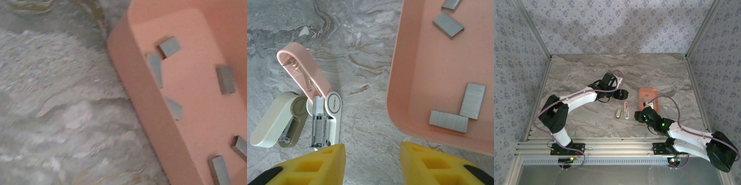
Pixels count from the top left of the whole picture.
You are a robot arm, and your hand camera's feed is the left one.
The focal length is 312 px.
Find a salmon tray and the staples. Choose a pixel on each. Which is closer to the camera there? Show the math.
Salmon tray: at (150, 126), depth ≈ 22.3 cm
Staples: at (225, 78), depth ≈ 27.8 cm
Compare the depths: 22.3 < 27.8
Answer: salmon tray
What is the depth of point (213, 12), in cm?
27.7
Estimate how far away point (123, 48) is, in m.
0.209
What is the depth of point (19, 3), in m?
0.207
